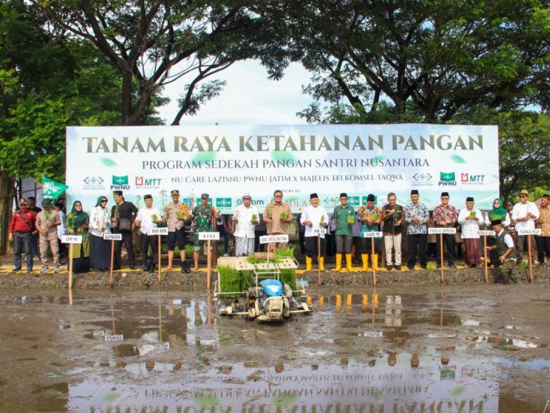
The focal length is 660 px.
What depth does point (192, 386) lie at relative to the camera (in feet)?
23.4

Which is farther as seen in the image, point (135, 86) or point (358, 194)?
point (135, 86)

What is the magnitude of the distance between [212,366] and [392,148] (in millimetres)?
10549

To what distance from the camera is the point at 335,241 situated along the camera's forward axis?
17.2m

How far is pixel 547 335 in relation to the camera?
941 cm

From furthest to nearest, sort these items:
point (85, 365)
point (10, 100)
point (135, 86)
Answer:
1. point (135, 86)
2. point (10, 100)
3. point (85, 365)

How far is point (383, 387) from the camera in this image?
7049 mm

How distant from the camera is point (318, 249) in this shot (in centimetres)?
1572

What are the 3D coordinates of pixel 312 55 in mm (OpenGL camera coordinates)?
(1311, 5322, -23361)

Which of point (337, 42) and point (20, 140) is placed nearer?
point (20, 140)

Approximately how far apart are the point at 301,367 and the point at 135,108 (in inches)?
614

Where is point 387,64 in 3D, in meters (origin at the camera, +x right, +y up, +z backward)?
(3.70, 4.68, -21.77)

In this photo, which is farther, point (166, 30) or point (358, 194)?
point (166, 30)

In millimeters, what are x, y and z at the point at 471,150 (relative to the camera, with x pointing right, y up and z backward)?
(5130, 1461, -17236)

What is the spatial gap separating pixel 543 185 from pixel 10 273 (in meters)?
22.9

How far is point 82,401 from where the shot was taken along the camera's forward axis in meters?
6.71

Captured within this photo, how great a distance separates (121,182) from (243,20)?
8.51 m

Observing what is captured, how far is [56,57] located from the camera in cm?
1981

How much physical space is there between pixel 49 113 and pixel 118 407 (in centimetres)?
1319

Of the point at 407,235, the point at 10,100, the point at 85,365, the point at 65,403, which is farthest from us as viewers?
the point at 10,100

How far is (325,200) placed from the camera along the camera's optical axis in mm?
17001

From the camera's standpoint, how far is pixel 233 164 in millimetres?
17045

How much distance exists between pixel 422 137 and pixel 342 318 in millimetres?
7764
